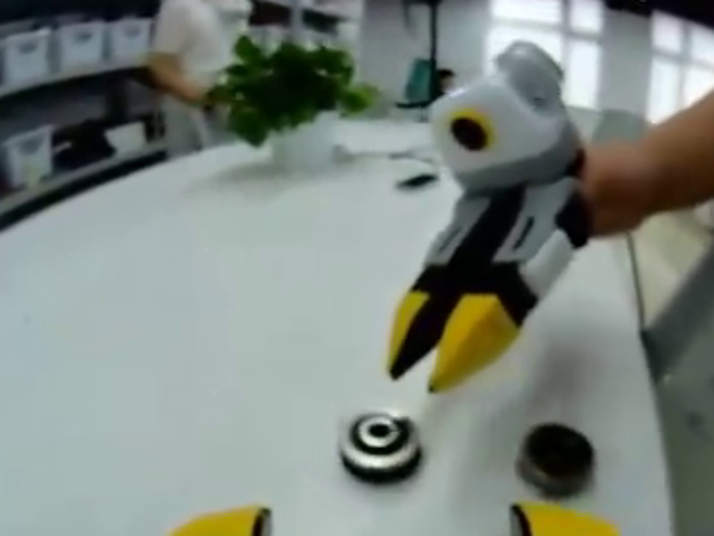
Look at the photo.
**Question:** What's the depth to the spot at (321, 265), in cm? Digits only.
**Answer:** 42.6

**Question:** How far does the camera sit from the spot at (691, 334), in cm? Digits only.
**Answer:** 24.7

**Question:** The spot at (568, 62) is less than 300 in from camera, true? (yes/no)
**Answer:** yes

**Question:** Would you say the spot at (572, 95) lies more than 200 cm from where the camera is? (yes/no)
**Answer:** yes

